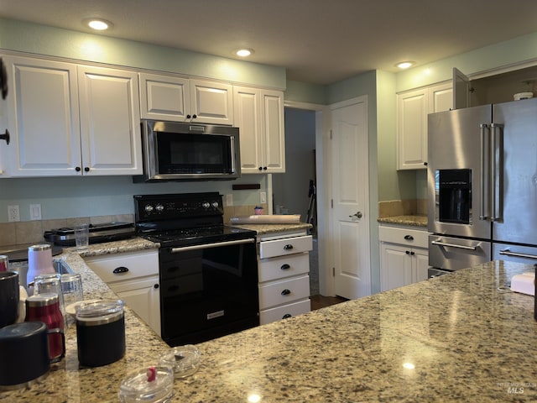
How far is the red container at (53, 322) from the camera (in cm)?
81.6
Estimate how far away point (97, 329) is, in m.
0.785
